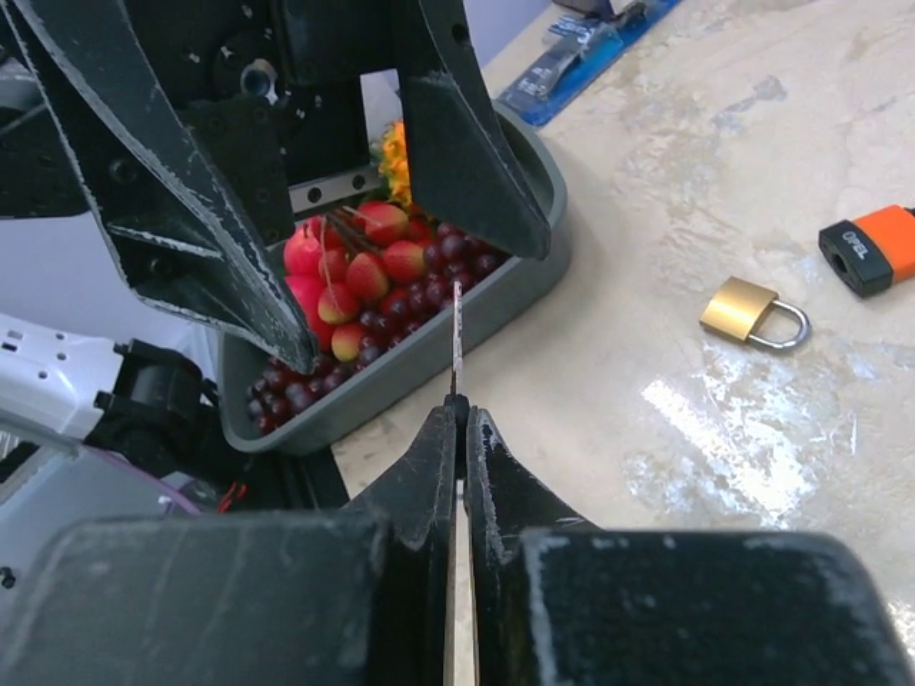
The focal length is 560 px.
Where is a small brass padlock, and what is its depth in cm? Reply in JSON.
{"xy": [741, 303], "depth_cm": 33.9}
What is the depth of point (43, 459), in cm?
78.5
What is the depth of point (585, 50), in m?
0.550
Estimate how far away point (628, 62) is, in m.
0.537
